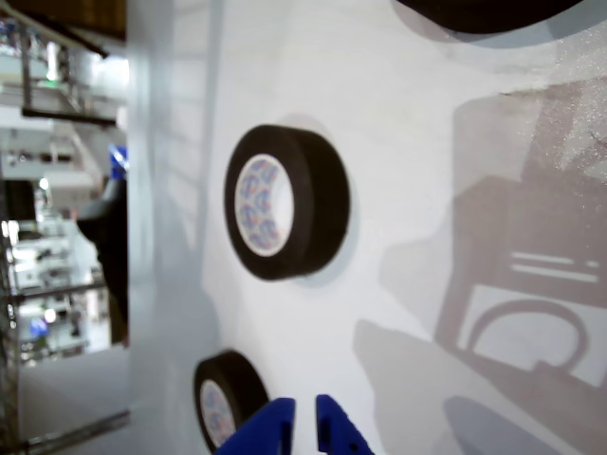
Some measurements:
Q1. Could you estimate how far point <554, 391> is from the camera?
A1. Roughly 2.9 in from the viewpoint.

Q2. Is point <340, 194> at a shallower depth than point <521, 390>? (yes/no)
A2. No

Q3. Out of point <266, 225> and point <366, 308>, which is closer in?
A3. The nearer one is point <366, 308>.

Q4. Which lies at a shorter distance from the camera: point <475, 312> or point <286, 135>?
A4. Point <475, 312> sits closer.

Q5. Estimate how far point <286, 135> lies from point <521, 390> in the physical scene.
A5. They're about 3.9 in apart.

